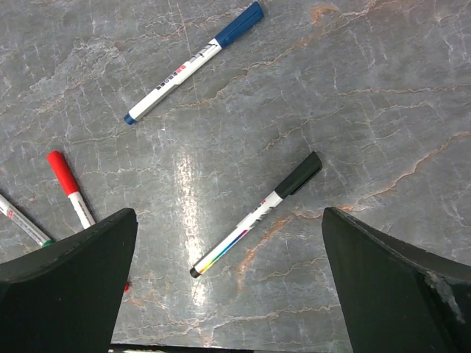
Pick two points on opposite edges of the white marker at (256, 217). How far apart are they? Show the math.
Real span: about 14.0 cm
Endpoints: (194, 277), (319, 158)
Span in the image = sqrt((319 - 194)^2 + (277 - 158)^2) = 173 px
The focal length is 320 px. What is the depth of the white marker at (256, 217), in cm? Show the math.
Distance = focal length * real span / span in the image = 320 * 14.0 / 173 = 25.9 cm
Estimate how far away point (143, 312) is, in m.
0.288
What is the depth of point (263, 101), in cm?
24.9
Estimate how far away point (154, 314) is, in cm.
28.6
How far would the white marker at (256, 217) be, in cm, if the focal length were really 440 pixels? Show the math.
Distance = focal length * real span / span in the image = 440 * 14.0 / 173 = 35.6 cm
